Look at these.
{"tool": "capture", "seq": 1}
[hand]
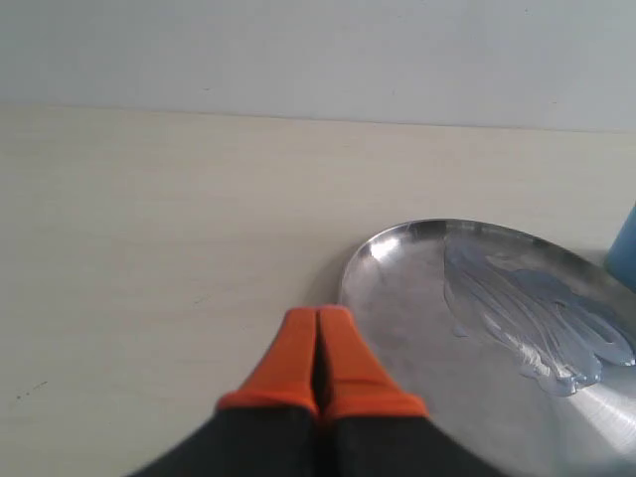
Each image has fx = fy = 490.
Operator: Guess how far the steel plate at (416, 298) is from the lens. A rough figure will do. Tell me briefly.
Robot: Estimated at 39 cm.
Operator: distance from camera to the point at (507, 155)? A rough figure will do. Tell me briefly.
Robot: Roughly 64 cm from the viewpoint.
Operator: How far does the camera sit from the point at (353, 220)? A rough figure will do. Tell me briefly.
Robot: 48 cm, roughly.
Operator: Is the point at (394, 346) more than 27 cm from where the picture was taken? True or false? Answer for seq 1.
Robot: true
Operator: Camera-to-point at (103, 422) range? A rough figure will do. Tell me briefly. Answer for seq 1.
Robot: 28 cm from the camera.
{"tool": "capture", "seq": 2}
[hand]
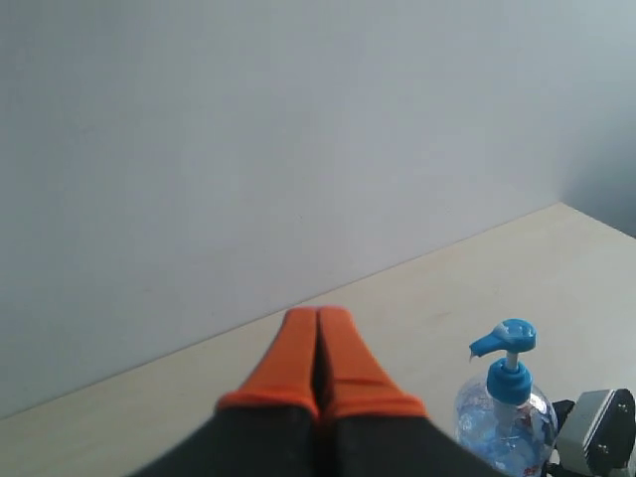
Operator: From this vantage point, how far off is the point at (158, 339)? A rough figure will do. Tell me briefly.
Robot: About 71 cm from the camera.
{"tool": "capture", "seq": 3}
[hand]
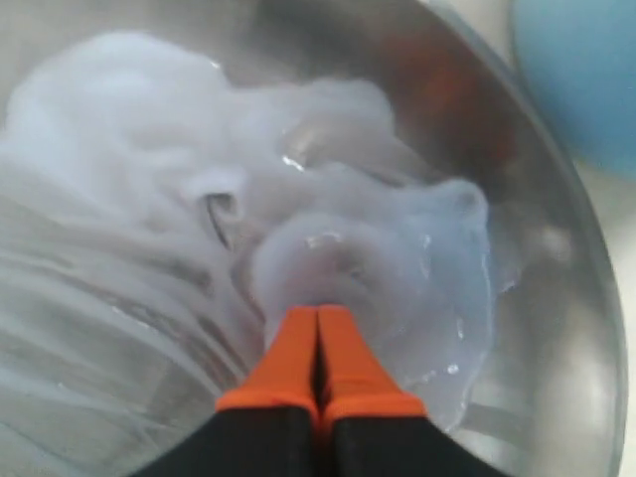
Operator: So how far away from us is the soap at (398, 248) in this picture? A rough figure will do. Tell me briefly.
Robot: About 12 cm.
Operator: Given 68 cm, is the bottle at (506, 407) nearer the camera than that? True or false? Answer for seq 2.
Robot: true
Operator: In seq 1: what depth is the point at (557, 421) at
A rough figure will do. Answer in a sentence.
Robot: It's 31 cm away.
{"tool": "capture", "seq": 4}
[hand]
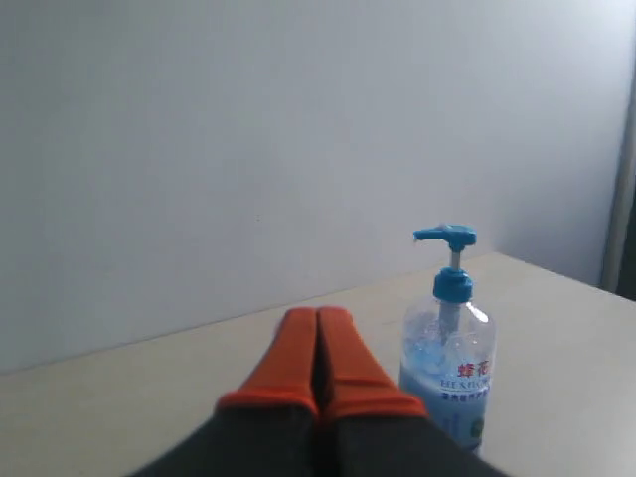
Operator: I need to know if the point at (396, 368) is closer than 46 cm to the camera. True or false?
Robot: false
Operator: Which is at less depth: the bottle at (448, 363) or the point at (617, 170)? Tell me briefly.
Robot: Going with the bottle at (448, 363).
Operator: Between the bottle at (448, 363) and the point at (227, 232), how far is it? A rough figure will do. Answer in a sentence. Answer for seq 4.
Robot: The distance is about 43 cm.
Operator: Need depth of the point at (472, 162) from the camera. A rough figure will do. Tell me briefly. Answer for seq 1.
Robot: Looks like 62 cm.
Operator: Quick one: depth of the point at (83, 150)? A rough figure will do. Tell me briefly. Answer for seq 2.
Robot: Roughly 54 cm.
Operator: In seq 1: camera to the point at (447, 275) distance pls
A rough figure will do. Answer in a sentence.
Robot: I'd say 42 cm.
